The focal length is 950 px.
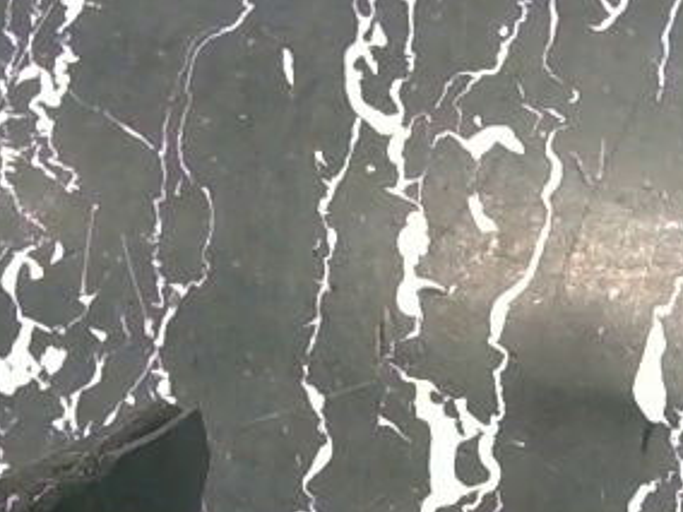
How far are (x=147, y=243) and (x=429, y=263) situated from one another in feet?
0.27

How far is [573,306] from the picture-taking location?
25.0cm

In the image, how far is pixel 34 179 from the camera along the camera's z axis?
290 mm

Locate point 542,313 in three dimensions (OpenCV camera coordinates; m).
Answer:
(0.055, 0.016, 0.252)

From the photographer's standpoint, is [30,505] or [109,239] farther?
[109,239]

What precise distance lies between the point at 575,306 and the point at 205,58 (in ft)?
0.41

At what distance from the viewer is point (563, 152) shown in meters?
0.25

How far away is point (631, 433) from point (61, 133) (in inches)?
7.19

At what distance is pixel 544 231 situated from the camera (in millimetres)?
253

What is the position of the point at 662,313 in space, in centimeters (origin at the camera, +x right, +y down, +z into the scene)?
(8.6, 1.5, 24.4)

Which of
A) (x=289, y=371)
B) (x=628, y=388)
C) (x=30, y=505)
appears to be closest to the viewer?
(x=30, y=505)

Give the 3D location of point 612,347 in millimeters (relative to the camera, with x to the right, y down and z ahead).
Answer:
(73, 25, 247)

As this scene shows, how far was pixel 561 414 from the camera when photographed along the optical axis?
248 mm

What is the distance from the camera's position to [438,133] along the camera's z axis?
262mm

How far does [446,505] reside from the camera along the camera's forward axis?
0.833 ft

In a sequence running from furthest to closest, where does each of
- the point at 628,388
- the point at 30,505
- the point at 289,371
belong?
the point at 289,371 > the point at 628,388 > the point at 30,505

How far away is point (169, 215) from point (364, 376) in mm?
72

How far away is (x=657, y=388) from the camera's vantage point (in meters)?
0.24

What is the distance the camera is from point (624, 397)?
0.24 meters

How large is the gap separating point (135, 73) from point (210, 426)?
0.10 m

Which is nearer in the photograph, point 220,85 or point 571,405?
point 571,405

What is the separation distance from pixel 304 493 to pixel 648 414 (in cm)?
9.7

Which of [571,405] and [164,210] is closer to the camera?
[571,405]
